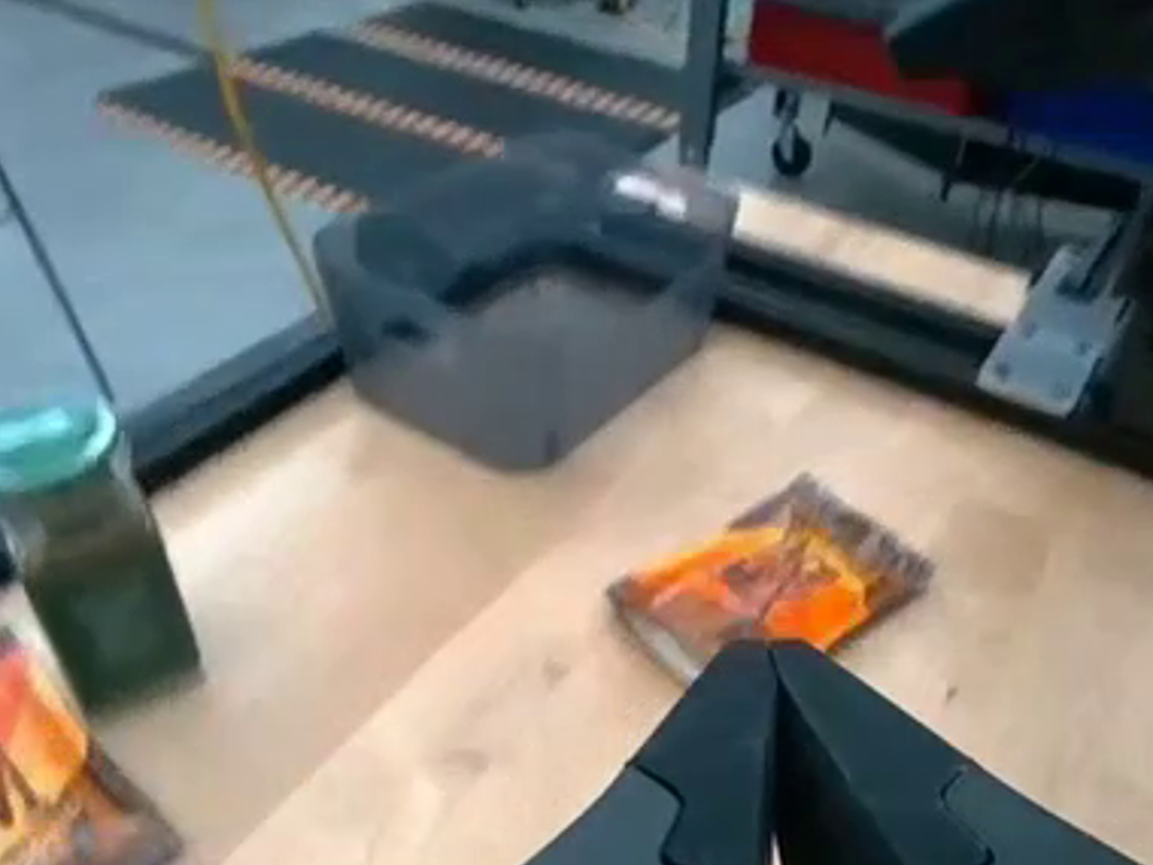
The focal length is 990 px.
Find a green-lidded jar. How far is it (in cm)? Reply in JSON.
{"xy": [37, 453], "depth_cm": 28.7}
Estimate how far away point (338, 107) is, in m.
3.08
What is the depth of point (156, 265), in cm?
228.0
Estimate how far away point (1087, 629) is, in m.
0.42
